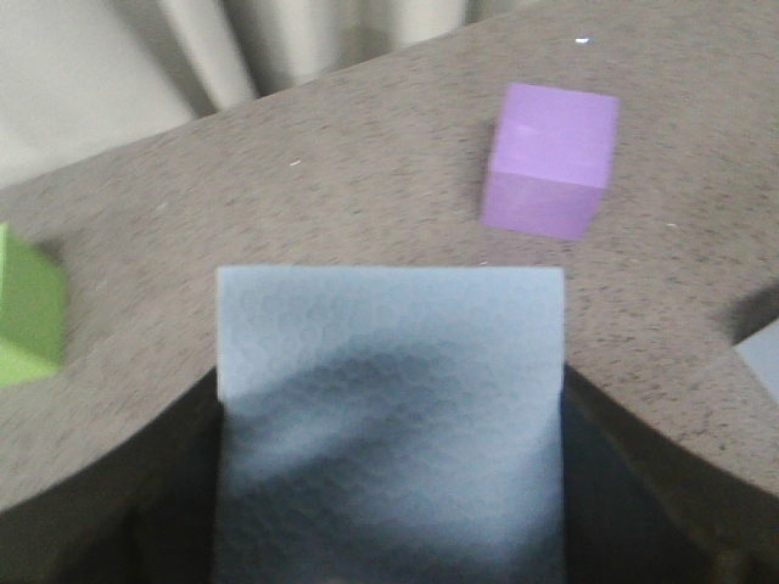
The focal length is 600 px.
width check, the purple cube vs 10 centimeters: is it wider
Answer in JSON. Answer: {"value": false}
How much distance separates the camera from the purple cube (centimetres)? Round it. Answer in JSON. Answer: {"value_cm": 31}
